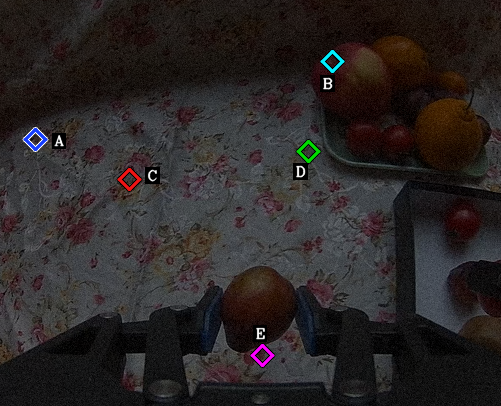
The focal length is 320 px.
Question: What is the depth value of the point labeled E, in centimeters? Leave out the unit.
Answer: 22.0

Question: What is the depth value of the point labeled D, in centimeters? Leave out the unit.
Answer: 29.8

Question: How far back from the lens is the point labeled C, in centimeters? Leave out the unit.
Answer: 29.3

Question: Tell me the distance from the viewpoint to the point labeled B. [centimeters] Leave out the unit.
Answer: 28.0

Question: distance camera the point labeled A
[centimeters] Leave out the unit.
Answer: 33.1

